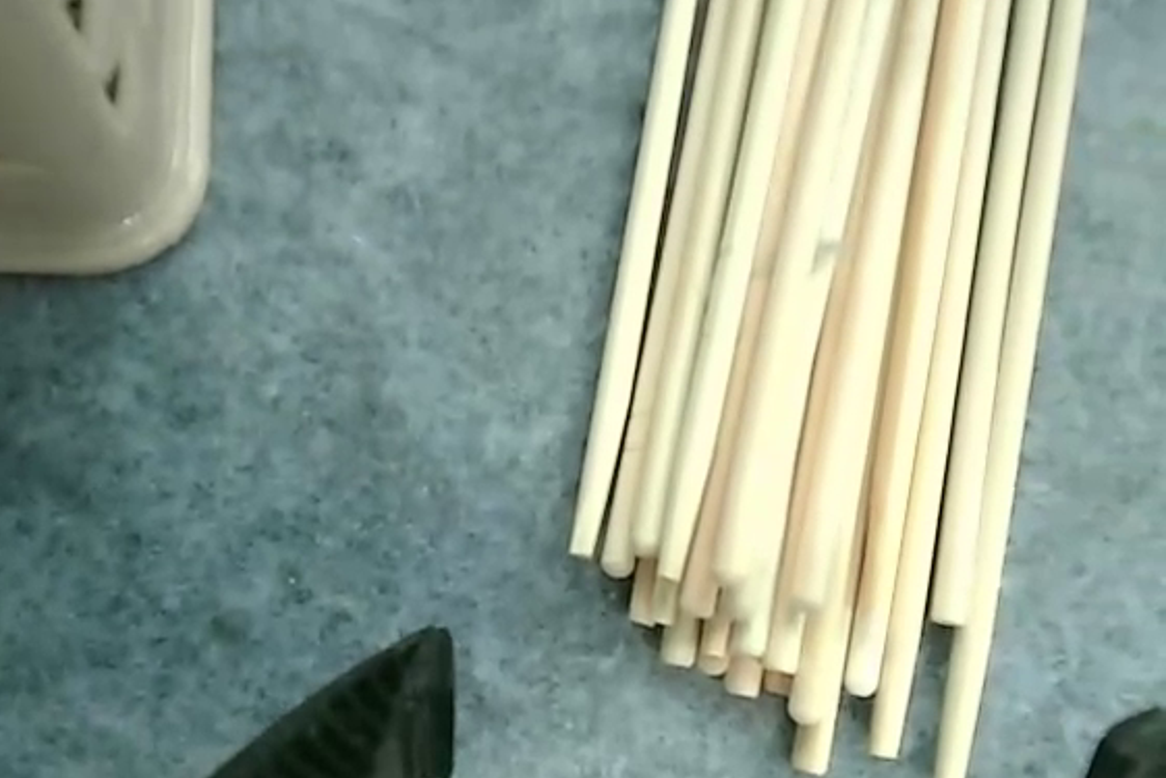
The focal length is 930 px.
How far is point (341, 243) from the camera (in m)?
0.155
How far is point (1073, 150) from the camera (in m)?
0.176
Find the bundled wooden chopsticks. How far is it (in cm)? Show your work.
Location: (814, 301)
Opposite edges: (608, 329), (1030, 395)
Span in the image = √((1030 - 608)² + (395 - 329)²) = 427 px
Physical span ≈ 7.3 cm
Distance from the camera = focal length × physical span / span in the image = 930 × 7.3 / 427 = 15.9 cm
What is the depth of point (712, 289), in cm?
14.8
